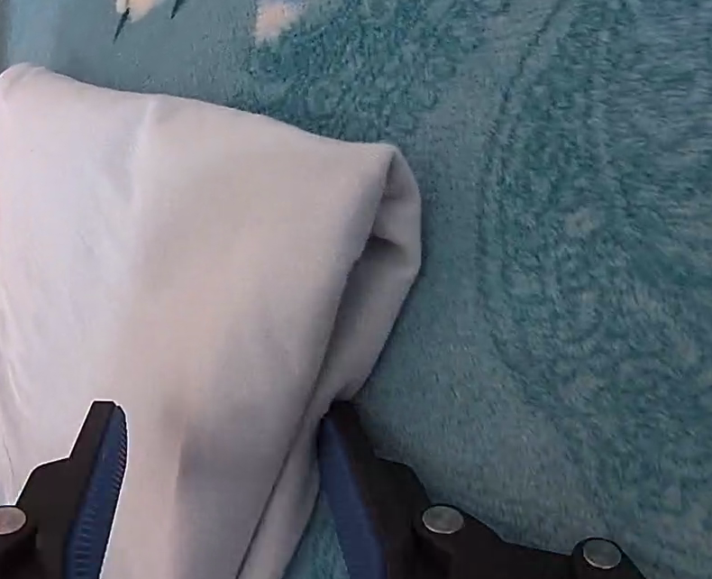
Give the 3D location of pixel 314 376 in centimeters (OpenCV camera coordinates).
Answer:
(-0.8, 1.8, 11.2)

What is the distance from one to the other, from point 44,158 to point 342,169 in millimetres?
146

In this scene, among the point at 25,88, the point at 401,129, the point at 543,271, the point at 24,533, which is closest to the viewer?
the point at 24,533

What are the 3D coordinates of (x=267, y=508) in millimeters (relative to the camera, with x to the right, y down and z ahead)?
(-19, 51, 122)

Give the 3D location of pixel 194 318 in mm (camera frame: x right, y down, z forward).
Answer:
(-40, 7, 132)

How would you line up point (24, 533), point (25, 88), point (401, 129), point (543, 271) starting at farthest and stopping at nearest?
point (25, 88) > point (401, 129) > point (543, 271) > point (24, 533)

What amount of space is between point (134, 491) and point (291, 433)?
69 millimetres

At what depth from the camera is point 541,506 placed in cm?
8.8

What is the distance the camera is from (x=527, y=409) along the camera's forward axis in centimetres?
9.1

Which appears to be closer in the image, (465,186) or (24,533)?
(24,533)

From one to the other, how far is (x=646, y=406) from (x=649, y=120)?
4.3cm

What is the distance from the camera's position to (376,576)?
77 mm

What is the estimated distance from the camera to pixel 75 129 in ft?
0.56

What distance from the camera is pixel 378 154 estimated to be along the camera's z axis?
3.99 inches

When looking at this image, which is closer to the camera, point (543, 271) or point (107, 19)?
point (543, 271)

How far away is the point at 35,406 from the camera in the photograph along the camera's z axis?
20.8 centimetres

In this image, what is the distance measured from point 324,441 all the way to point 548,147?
7.1 centimetres

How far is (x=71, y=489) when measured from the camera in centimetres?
8.1

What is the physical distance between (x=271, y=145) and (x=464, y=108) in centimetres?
4.3

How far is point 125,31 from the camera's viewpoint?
0.20 meters

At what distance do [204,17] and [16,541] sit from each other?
0.525ft

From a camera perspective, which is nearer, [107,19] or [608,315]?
[608,315]

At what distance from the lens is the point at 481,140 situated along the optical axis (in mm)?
97
